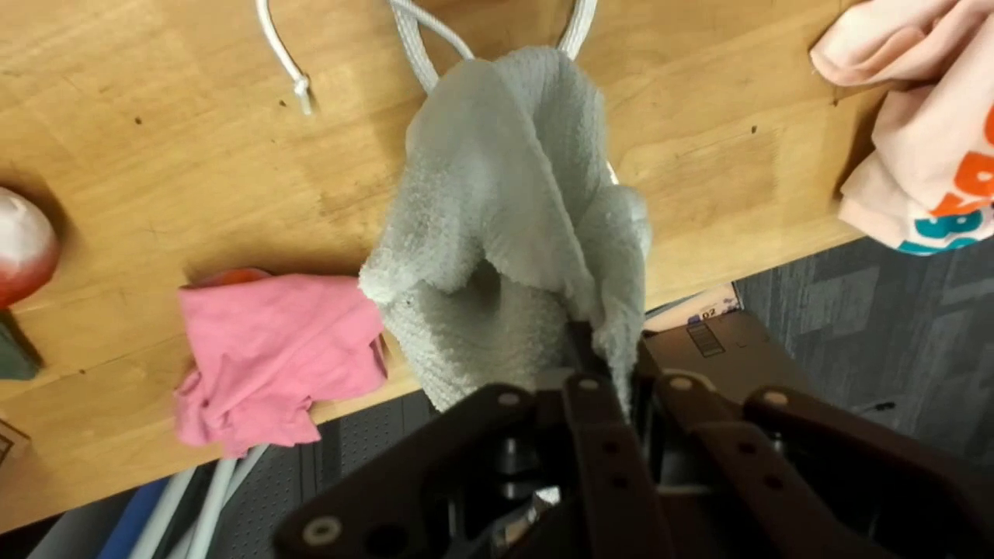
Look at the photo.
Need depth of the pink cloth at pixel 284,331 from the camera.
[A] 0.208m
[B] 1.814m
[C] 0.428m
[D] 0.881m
[C] 0.428m
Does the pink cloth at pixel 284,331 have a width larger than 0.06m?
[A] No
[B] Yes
[B] Yes
